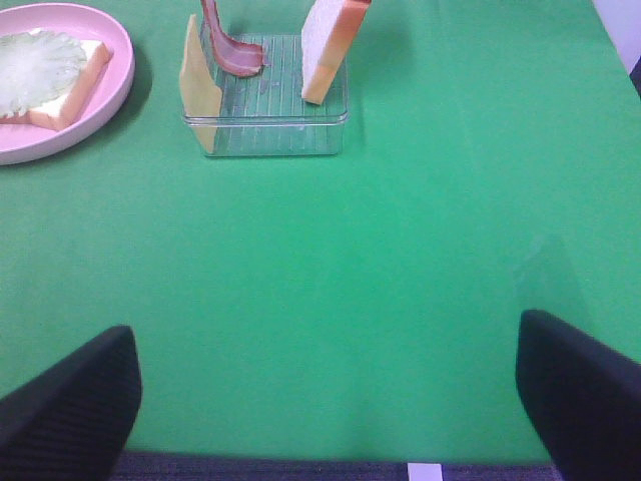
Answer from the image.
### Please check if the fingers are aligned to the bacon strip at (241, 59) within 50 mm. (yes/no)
no

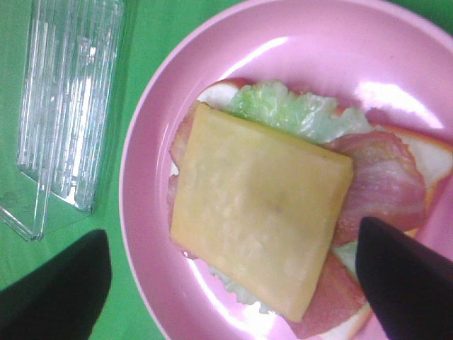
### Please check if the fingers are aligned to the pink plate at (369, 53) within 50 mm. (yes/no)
no

